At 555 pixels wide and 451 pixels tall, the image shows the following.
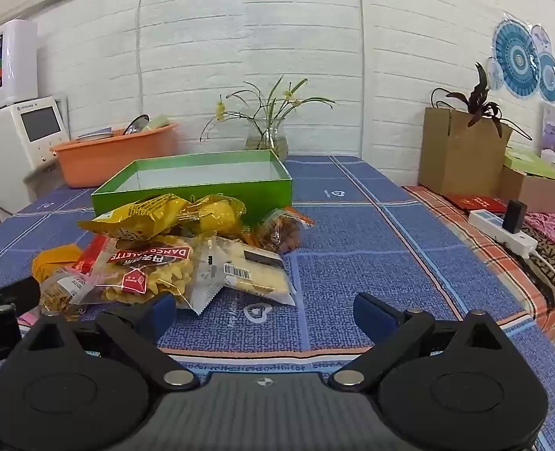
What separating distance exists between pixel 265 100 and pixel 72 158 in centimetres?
55.1

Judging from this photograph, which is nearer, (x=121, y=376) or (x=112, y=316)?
(x=121, y=376)

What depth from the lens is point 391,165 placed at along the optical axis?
34.56 inches

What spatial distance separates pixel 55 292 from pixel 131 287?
0.094 m

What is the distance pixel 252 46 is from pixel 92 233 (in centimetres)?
65.6

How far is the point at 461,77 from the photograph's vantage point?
2.433 ft

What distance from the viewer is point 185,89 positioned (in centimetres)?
75.8

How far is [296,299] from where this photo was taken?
27.0cm

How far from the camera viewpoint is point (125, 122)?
78.5 cm

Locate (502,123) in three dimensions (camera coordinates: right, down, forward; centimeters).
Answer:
(68.6, -30.2, 63.9)

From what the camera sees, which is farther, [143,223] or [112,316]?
[143,223]

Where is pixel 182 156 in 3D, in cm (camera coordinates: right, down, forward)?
(-18.6, -13.6, 53.9)

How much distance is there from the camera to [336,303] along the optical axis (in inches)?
10.41

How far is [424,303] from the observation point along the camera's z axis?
25.6 centimetres

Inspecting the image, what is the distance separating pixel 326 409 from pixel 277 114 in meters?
0.716

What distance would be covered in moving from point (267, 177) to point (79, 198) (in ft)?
1.415

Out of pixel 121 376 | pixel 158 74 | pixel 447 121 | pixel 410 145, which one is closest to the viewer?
pixel 121 376

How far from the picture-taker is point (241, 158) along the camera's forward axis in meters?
0.560

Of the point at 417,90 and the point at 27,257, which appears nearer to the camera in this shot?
the point at 27,257

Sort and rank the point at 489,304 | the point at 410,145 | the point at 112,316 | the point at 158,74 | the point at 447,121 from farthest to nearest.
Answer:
the point at 410,145 > the point at 158,74 > the point at 447,121 > the point at 489,304 > the point at 112,316

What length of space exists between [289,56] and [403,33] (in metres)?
0.375

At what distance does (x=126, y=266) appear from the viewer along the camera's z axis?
8.87 inches

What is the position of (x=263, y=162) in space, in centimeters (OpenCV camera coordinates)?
(-2.7, -12.5, 57.1)
